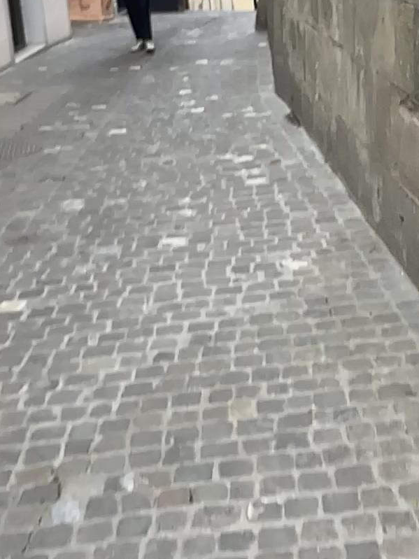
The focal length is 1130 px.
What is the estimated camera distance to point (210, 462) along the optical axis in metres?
3.05

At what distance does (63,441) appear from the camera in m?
3.29

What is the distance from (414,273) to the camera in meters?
4.11

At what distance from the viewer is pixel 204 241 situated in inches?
192

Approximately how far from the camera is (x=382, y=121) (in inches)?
173

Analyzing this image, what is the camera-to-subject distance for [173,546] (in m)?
2.71

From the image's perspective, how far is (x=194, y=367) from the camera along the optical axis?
12.0 ft

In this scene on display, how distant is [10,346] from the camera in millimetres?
4015
